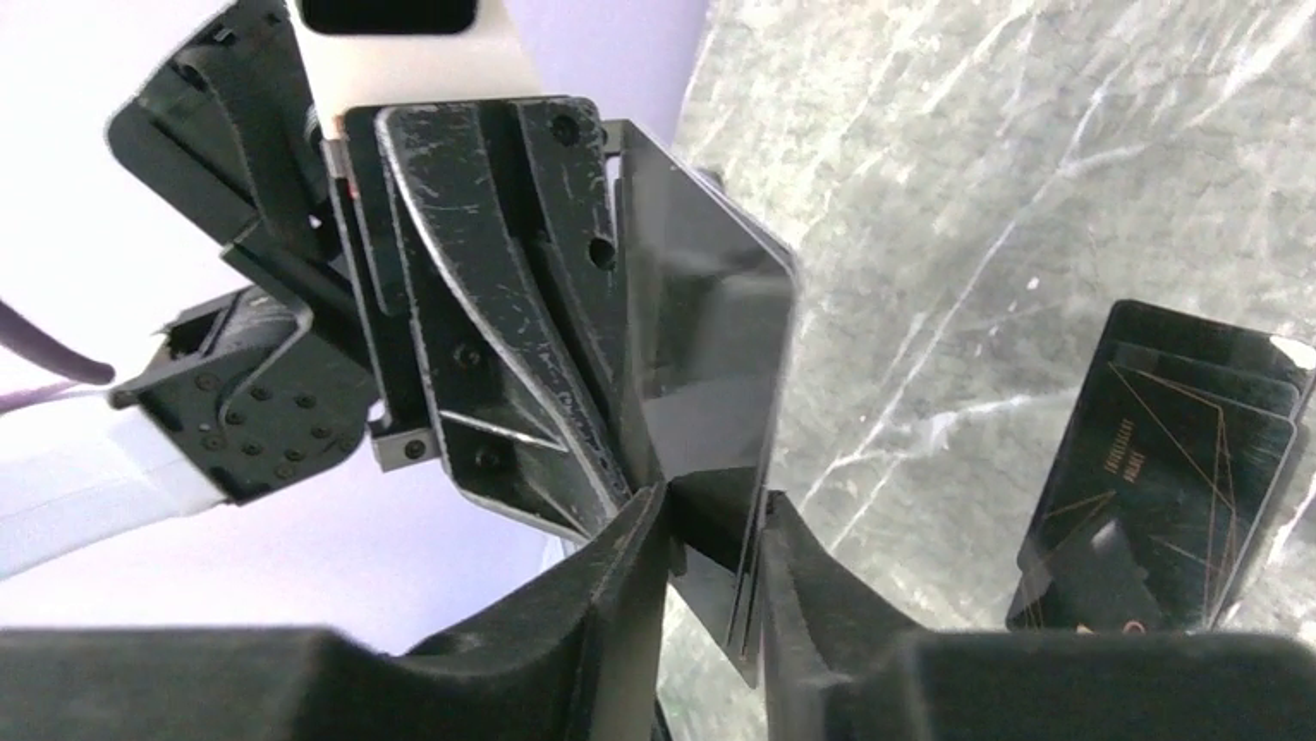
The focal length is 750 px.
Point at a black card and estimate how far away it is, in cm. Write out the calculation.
Location: (1170, 456)
Edges: (1058, 459), (1249, 531)
Span in the image = √((1249 - 1058)² + (531 - 459)²) = 204 px
True span ≈ 5.3 cm
Distance = focal length · true span / span in the image = 750 · 5.3 / 204 = 19.5 cm
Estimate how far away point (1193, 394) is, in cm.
18.5
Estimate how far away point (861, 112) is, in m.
0.342
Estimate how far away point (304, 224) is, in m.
0.244
